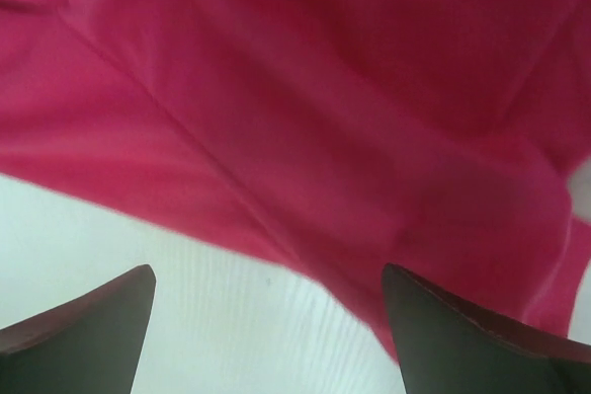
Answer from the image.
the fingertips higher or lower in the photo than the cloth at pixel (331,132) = Lower
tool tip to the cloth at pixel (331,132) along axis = 4.3cm
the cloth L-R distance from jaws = Right 2.4cm
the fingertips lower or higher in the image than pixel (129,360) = Higher
